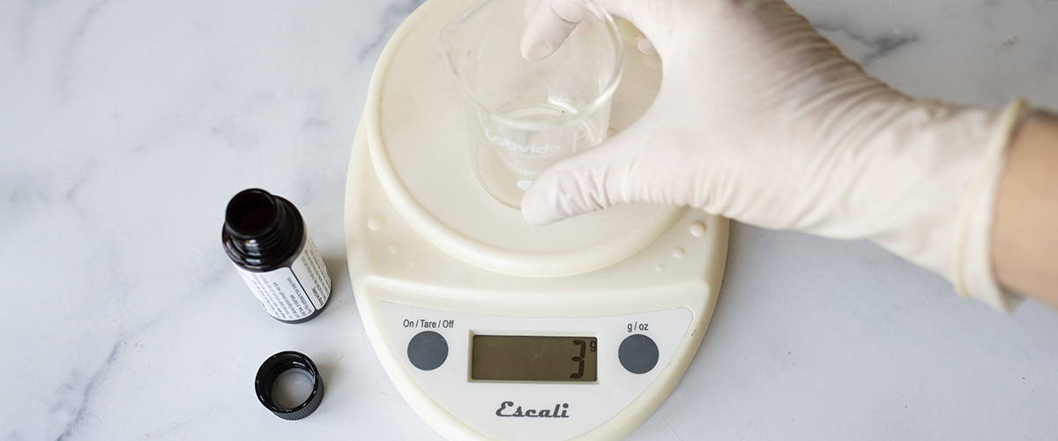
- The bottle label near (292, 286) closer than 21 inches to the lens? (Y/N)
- Y
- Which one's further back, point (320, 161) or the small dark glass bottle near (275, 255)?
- point (320, 161)
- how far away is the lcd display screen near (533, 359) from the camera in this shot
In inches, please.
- 12.8 inches
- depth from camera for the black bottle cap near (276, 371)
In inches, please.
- 12.8 inches
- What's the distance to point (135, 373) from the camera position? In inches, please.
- 13.0 inches
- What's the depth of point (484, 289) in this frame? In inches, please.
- 12.9 inches
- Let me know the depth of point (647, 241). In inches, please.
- 13.1 inches
